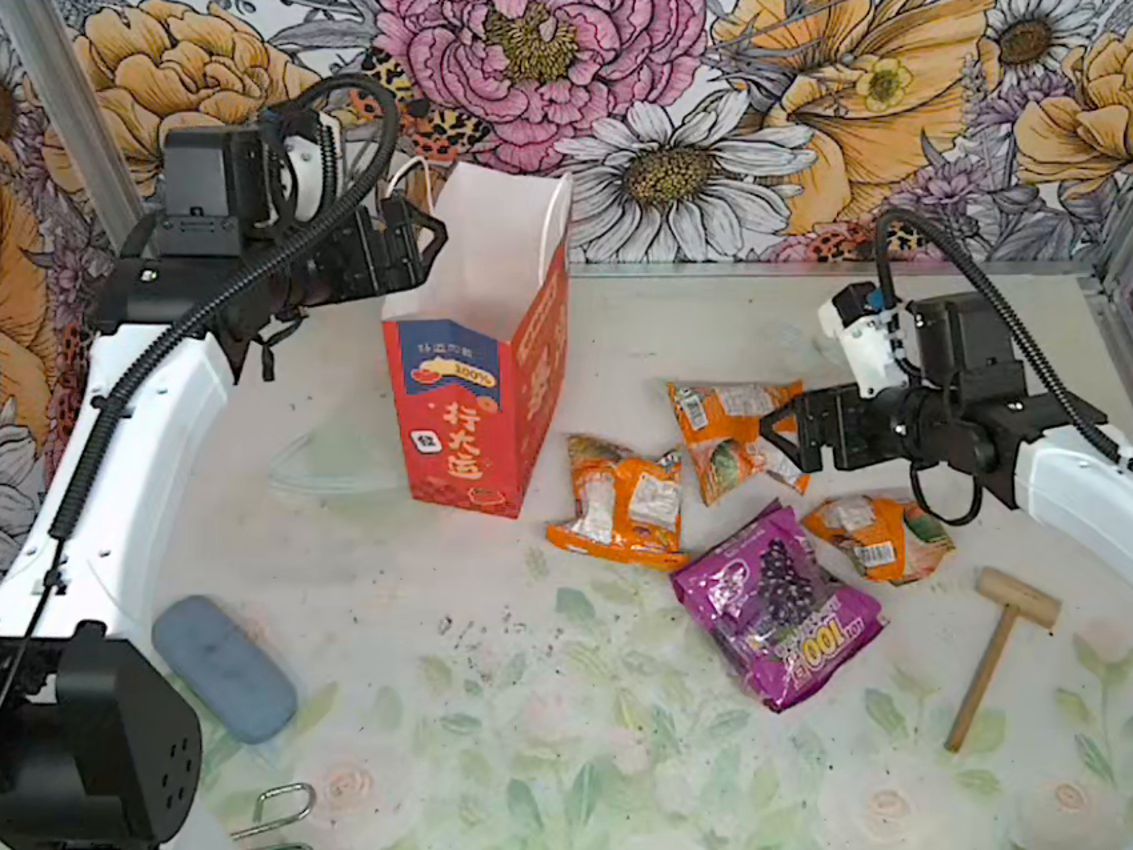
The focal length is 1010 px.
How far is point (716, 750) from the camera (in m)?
0.874
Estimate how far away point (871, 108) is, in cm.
110.2
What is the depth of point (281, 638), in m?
0.938
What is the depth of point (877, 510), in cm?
92.9
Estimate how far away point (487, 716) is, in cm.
89.5
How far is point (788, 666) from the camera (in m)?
0.853
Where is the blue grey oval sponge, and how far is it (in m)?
(257, 701), 0.879 m
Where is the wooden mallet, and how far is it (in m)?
(1019, 598), 0.942 m
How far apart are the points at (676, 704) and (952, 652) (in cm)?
26.2
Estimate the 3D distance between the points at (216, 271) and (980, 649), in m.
0.744
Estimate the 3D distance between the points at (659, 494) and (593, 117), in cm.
41.7
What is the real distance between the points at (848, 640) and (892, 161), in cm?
56.8
